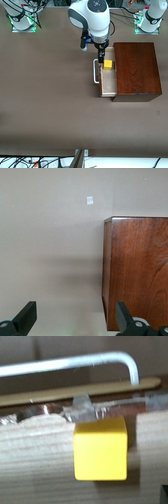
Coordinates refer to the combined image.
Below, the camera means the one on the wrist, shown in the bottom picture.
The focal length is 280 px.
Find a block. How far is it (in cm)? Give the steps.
Pixel: (101, 448)
Edge pixels: (73, 449), (127, 449)
Apparent size = 127 - 73 = 54 px
True size ≈ 5.1 cm
Depth = focal length * true size / apparent size = 280 * 5.1 / 54 = 26.4 cm
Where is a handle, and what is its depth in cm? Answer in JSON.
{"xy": [47, 366], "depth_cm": 25.0}
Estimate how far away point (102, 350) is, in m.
0.403
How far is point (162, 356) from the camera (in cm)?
40.4
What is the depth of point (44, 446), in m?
0.311
